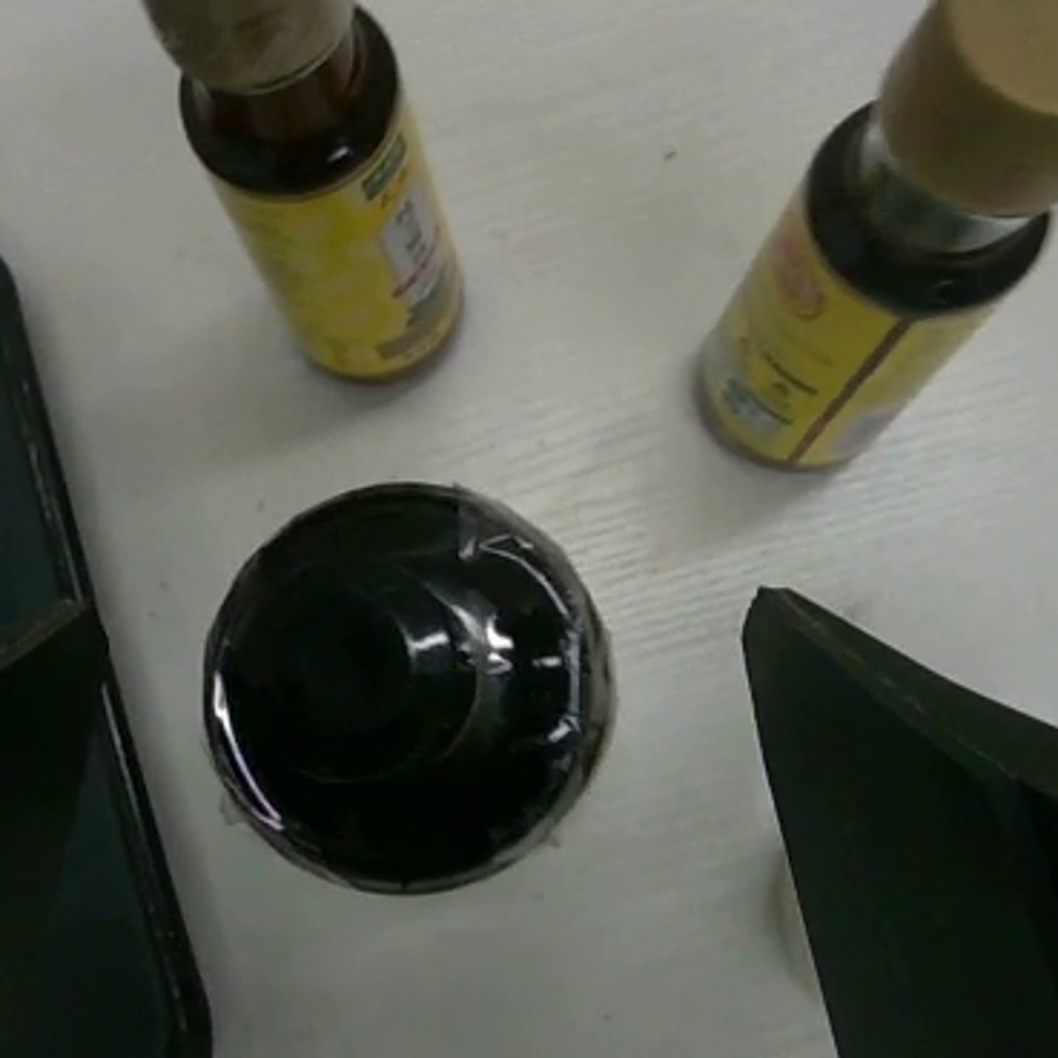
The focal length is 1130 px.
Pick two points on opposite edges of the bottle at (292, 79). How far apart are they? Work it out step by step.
Real span ≈ 3.5 cm
Opposite edges: (185, 124), (389, 40)
Span in the image = sqrt((389 - 185)^2 + (124 - 40)^2) = 221 px
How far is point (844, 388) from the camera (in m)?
0.204
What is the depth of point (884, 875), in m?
0.101
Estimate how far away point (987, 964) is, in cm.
8.1
